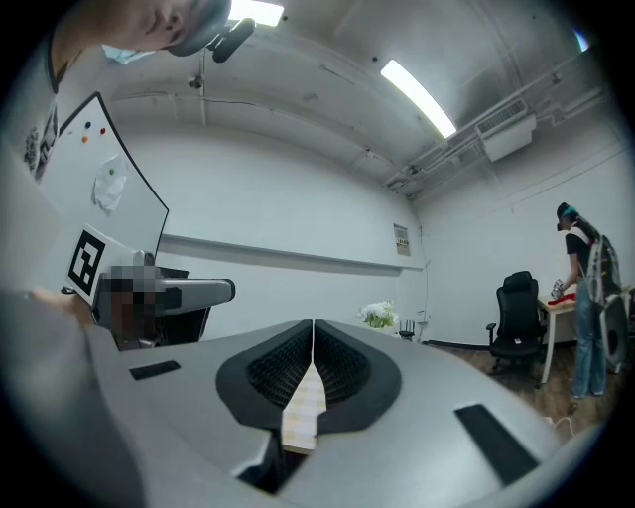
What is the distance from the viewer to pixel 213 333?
1.11 metres

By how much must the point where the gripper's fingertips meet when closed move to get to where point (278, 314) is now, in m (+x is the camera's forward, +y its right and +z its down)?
(1.327, -0.376, 0.607)

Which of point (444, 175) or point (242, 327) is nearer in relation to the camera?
point (242, 327)

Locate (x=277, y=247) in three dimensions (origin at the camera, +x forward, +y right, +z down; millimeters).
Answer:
(1473, -387, -19)

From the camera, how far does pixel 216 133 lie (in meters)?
1.45

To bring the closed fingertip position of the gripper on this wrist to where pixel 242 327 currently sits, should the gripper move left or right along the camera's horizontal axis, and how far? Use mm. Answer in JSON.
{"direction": "left", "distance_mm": 690}

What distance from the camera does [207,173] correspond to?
4.318ft

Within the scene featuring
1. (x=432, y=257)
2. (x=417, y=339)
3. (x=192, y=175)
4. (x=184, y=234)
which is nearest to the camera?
(x=184, y=234)

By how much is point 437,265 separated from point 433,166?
5.990ft

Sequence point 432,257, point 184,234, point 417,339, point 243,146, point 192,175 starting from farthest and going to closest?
point 432,257 > point 417,339 > point 243,146 > point 192,175 > point 184,234

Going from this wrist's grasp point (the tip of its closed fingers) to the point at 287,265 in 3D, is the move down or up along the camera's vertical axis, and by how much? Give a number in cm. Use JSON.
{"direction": "down", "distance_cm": 12.2}

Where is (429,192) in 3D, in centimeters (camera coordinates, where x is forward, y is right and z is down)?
(261.6, 239.7, -119.7)

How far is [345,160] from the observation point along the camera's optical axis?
2224mm

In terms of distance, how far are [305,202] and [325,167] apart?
2.638ft

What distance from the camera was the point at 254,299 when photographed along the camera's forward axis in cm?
137.0

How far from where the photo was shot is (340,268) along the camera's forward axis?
1.90 m

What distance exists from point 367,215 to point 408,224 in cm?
116.2

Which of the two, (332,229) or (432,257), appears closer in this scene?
(332,229)

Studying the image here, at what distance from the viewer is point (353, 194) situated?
2.17 m

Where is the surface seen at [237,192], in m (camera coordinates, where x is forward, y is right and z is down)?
(1.419, -0.823, -0.595)

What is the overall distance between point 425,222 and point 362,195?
1627mm

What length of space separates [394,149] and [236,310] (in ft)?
10.55

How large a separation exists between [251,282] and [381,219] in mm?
2110

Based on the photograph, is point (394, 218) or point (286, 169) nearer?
point (286, 169)

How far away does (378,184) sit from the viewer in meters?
2.58

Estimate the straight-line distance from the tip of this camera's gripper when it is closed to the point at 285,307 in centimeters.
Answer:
151.4

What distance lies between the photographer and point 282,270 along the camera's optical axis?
157.7 centimetres
